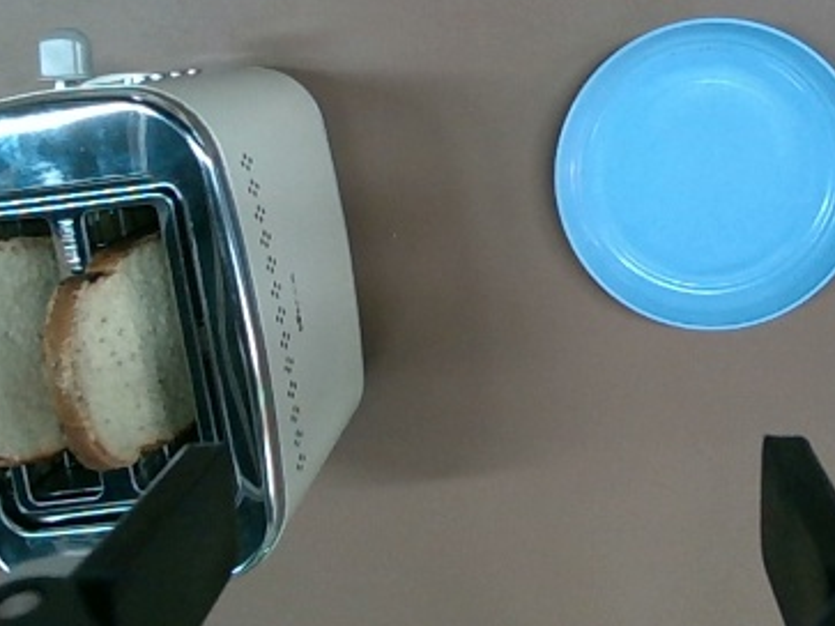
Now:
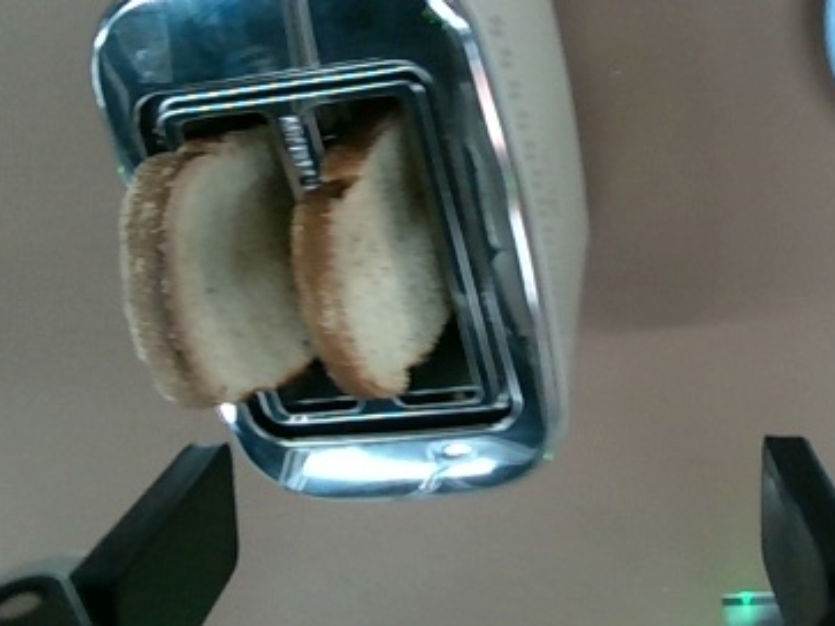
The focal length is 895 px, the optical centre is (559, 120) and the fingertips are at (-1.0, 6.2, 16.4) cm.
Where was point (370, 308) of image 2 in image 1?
[109, 382]
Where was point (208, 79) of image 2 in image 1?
[4, 188]
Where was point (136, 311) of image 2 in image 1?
out of view
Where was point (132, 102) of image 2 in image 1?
out of view
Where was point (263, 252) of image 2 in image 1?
[30, 339]
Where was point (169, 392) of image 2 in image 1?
out of view
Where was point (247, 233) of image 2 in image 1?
[18, 321]
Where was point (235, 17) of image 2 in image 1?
[31, 139]
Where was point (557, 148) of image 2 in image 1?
[317, 280]
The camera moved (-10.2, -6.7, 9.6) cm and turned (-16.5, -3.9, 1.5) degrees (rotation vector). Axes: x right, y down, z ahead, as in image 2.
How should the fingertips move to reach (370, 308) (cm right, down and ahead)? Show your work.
Match in image 1: (109, 382)
Lens distortion: small
Corrected for the turn = (109, 382) rotated by (16.5, 3.9, -1.5) degrees = (203, 123)
Shift in y = 123 - 308 = -185 px
Pixels from centre = 123 - 120 = 3 px
Depth = (focal length * move down - pixels from centre * move ahead) / shift = (895 * (-6.7) - 3 * 9.6) / (-185) = (-5996.5 - 28.8) / (-185) = -6025.3 / (-185) = 32.6 cm
Right of the camera = (x - centre x) * depth / focal length = (370 - 559) * 32.6 / 895 = -6.9 cm
Down from the camera = (y - centre y) * depth / focal length = (308 - 120) * 32.6 / 895 = 6.8 cm
From the fingertips = (right, down, depth) - fingertips = (-6.9, 6.8, 32.6) - (-1.0, 6.2, 16.4) = (-5.9, 0.6, 16.2) cm
Would the fingertips close on that exact spot? no
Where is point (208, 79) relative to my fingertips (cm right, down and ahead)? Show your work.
Match in image 1: (4, 188)
Lens distortion: small
Corrected for the turn = (4, 188) rotated by (16.5, 3.9, -1.5) degrees = (75, -57)
Shift in y = -57 - 79 = -136 px
Pixels from centre = -57 - 120 = -177 px
Depth = (focal length * move down - pixels from centre * move ahead) / shift = (895 * (-6.7) - (-177) * 9.6) / (-136) = (-5996.5 - (-1699.2)) / (-136) = -4297.3 / (-136) = 31.6 cm
Right of the camera = (x - centre x) * depth / focal length = (208 - 559) * 31.6 / 895 = -12.4 cm
Down from the camera = (y - centre y) * depth / focal length = (79 - 120) * 31.6 / 895 = -1.4 cm
From the fingertips = (right, down, depth) - fingertips = (-12.4, -1.4, 31.6) - (-1.0, 6.2, 16.4) = (-11.4, -7.6, 15.2) cm
Would the fingertips close on that exact spot? no
